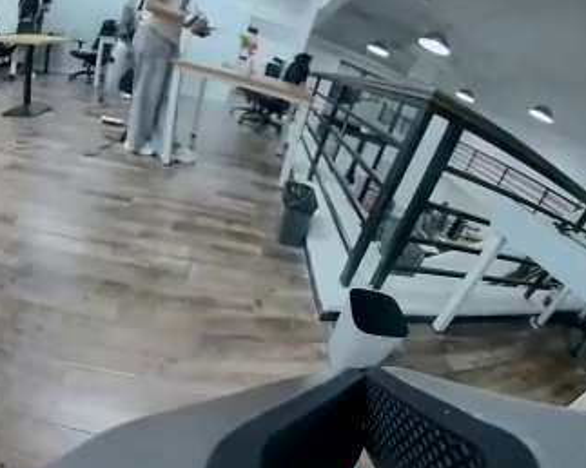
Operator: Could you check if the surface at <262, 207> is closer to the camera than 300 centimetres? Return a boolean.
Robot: True
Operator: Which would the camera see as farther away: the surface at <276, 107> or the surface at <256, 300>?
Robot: The surface at <276, 107>.
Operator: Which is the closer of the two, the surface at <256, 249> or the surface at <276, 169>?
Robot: The surface at <256, 249>.
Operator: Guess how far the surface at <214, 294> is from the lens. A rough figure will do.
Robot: 117 centimetres.
